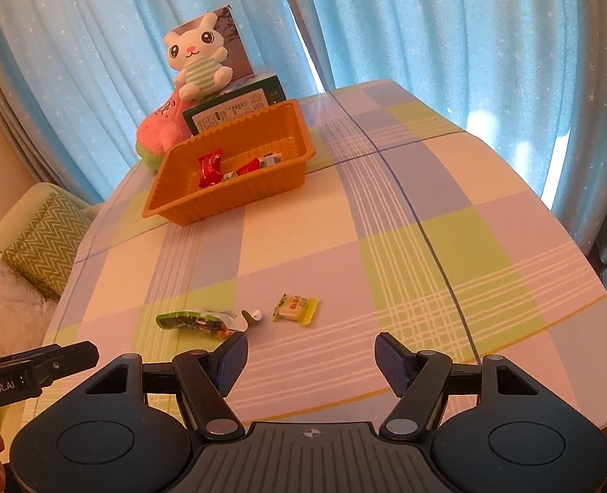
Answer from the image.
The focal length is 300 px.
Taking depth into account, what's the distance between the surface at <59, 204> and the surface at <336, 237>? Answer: About 1.306 m.
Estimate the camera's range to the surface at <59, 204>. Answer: About 1.022 m.
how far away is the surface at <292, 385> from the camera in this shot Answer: About 0.245 m.
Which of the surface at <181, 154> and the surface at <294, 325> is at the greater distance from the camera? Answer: The surface at <181, 154>.
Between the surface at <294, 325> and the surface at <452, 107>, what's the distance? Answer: About 0.820 m.
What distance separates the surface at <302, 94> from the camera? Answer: About 0.792 m.
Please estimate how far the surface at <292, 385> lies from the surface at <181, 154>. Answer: About 0.487 m.
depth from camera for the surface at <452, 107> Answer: About 0.768 m.
